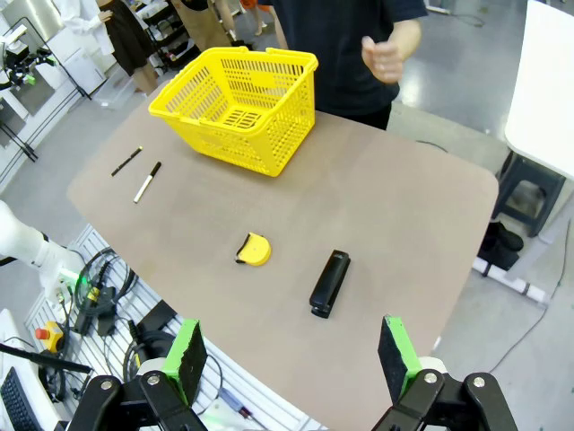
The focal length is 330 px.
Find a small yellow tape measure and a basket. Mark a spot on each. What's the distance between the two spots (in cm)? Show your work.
Small yellow tape measure: at (254, 253), depth ≈ 62.3 cm
Basket: at (239, 103), depth ≈ 88.7 cm
Offset across the image ≈ 40.8 cm
Depth offset = 88.7 - 62.3 = 26.4 cm
Distance = √(offset across the image² + depth offset²) = √(40.8² + 26.4²) = 48.6 cm
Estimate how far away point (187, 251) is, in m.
0.698
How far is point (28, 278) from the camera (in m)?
2.108
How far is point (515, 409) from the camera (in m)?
1.019
